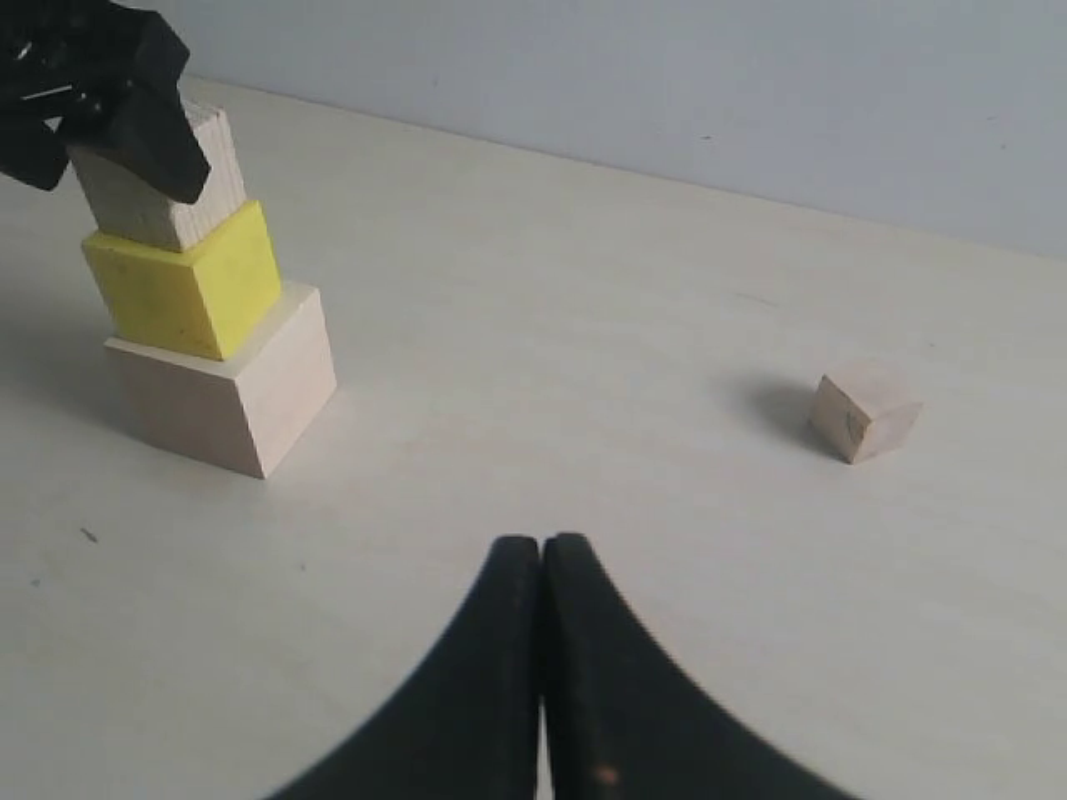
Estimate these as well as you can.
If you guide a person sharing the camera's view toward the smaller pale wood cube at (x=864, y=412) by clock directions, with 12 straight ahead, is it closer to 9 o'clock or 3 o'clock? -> 3 o'clock
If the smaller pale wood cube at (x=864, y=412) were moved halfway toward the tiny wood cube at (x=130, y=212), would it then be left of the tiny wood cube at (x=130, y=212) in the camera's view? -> no
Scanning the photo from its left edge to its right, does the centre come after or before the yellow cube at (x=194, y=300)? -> after
